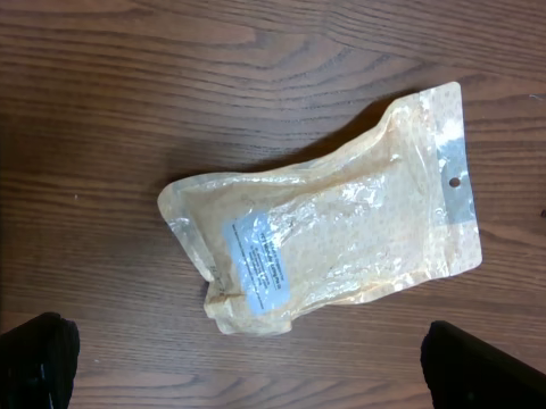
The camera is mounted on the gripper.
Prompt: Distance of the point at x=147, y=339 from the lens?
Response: Around 29.9 centimeters.

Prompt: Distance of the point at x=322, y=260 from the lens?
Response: Around 27.8 centimeters.

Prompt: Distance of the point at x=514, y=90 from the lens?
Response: Around 31.1 centimeters.

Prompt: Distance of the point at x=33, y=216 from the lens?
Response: Around 26.0 centimeters.

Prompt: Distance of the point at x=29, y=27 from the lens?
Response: Around 23.3 centimeters.

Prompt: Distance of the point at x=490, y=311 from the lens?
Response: Around 35.8 centimeters.

